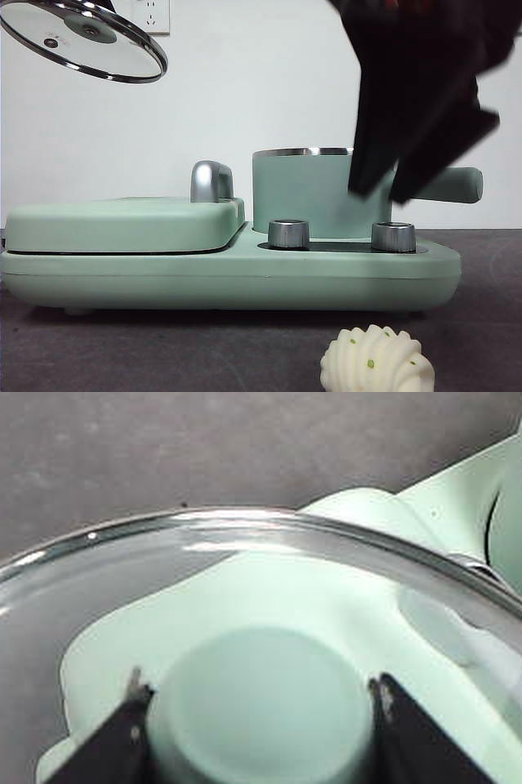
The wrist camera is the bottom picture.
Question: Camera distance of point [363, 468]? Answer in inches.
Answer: ~19 inches

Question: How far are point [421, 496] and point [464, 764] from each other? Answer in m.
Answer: ~0.33 metres

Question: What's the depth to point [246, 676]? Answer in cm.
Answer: ~12 centimetres

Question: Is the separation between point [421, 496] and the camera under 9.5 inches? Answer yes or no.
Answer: no

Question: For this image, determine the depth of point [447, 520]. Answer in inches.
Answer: ~16 inches

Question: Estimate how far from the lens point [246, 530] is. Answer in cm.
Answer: ~19 centimetres

